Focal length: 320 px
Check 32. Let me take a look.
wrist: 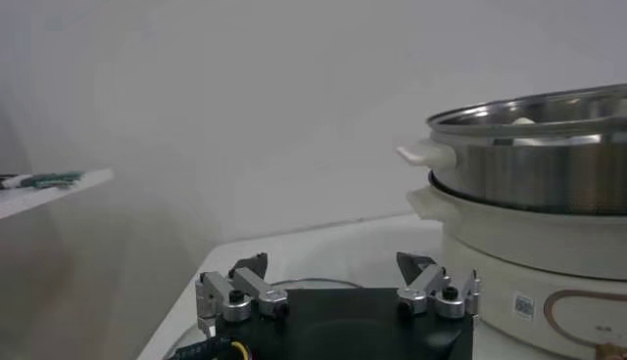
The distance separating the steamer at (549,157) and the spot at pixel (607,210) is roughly 5.4 cm.
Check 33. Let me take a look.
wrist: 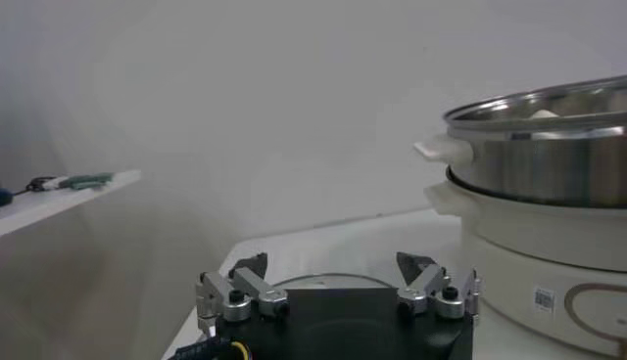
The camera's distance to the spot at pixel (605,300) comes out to 25.2 cm.
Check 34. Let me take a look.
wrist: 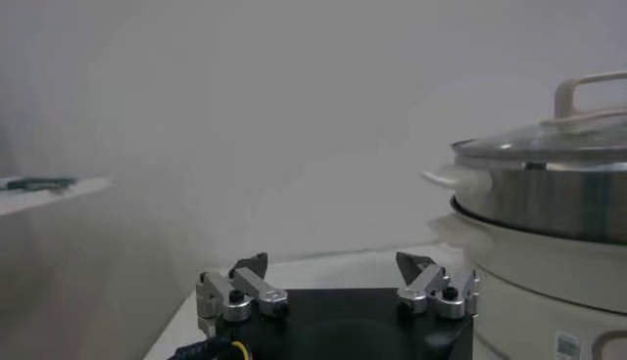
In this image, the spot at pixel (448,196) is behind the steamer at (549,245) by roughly 40.2 cm.
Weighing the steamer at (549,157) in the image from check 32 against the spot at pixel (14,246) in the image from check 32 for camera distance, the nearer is the steamer at (549,157) in the image from check 32.
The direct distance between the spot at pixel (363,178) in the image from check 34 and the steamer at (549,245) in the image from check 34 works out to 40.0 cm.
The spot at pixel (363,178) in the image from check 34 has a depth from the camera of 64.1 cm.
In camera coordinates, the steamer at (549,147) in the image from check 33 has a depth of 24.9 cm.
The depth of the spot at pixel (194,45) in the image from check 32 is 59.4 cm.
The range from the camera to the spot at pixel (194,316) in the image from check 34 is 47.7 cm.
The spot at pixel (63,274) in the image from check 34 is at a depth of 63.6 cm.
